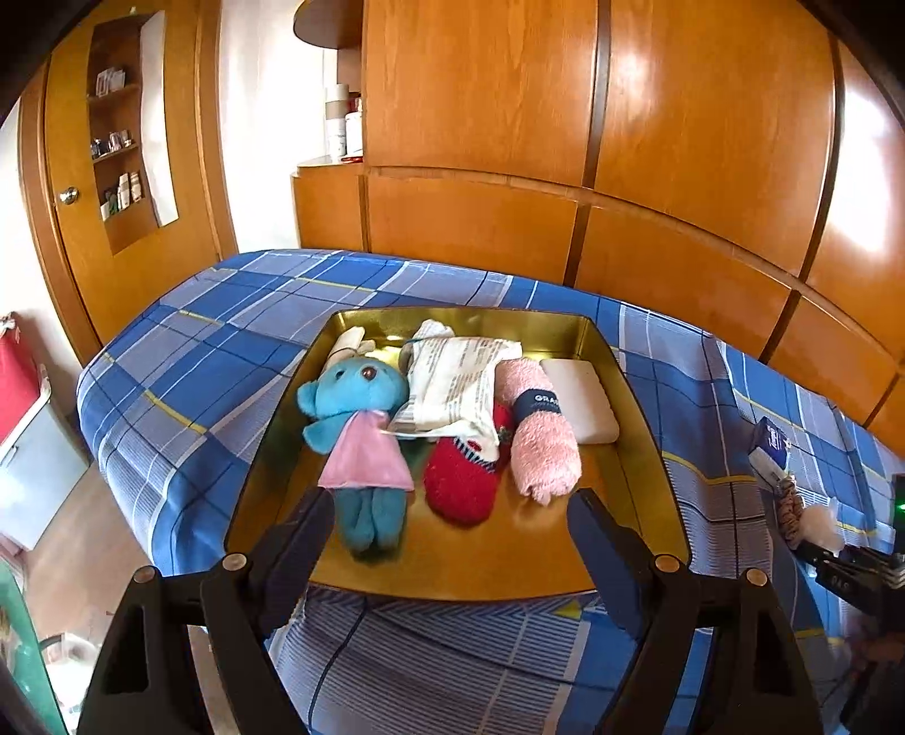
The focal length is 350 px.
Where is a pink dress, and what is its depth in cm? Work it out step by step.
Position in the image: (366, 458)
Endpoints: (366, 487), (368, 410)
Size in pixels = √((368 − 366)² + (487 − 410)²) = 77 px
True size ≈ 5.2 cm
Distance from the camera = focal length × true size / size in pixels = 350 × 5.2 / 77 = 23.6 cm
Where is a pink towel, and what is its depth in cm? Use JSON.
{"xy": [544, 448], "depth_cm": 22.3}
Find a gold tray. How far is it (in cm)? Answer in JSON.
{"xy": [520, 554], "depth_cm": 20.9}
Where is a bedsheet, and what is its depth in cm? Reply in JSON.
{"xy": [177, 401], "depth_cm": 29.5}
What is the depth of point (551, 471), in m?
0.215
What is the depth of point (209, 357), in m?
0.356
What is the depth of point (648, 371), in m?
0.347
